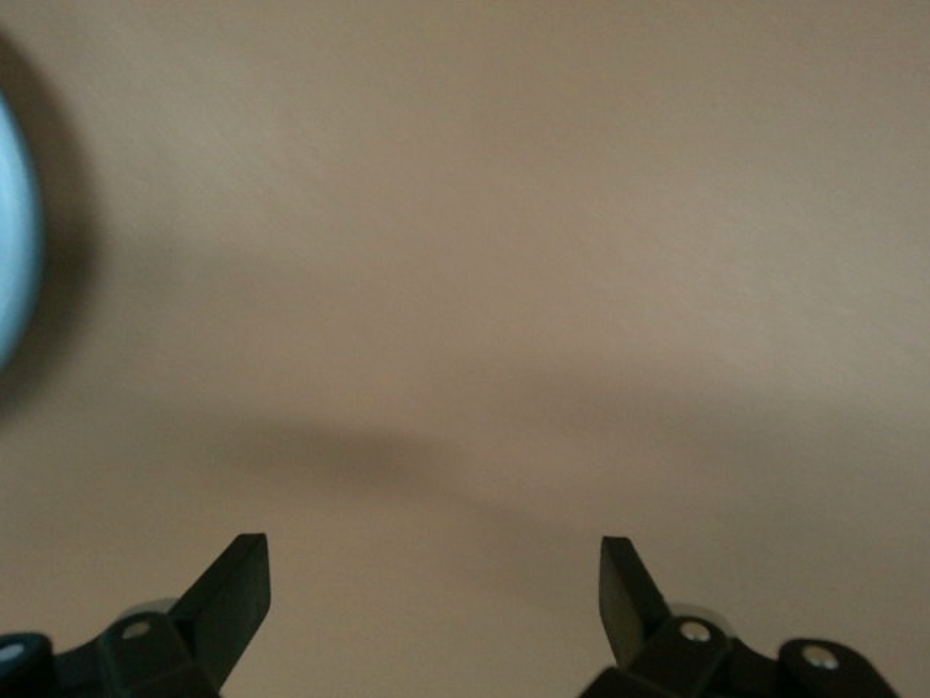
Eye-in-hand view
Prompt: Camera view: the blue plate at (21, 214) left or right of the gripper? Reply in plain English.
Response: Confirmed: left.

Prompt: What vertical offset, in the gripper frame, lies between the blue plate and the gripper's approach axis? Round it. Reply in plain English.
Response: Move 4 in up.

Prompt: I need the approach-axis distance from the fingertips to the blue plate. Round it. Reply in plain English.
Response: 2 in.

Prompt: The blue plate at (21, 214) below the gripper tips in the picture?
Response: No.

